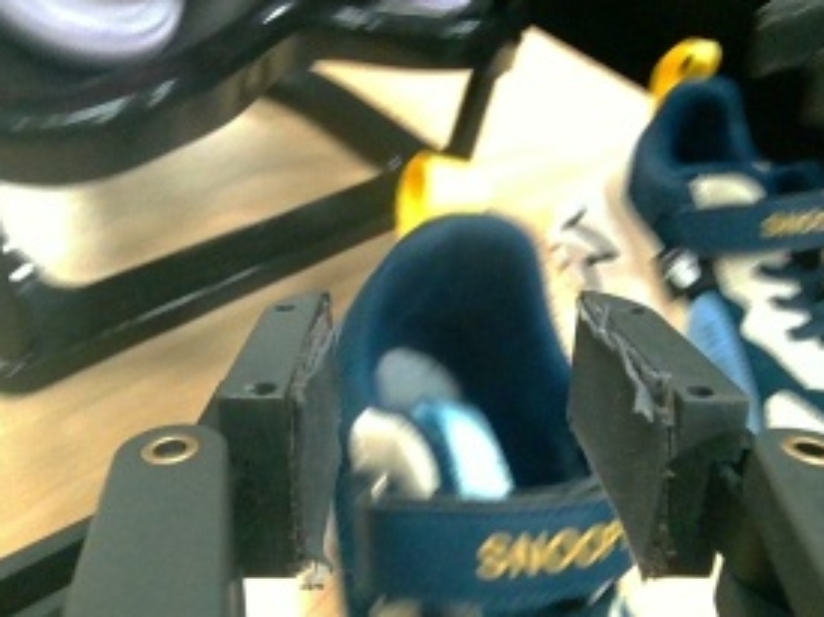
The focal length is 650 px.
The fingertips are 119 mm off the table.
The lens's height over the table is 201 mm.
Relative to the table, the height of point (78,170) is 91 mm.
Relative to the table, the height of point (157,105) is 103 mm.
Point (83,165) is 92 mm above the table.
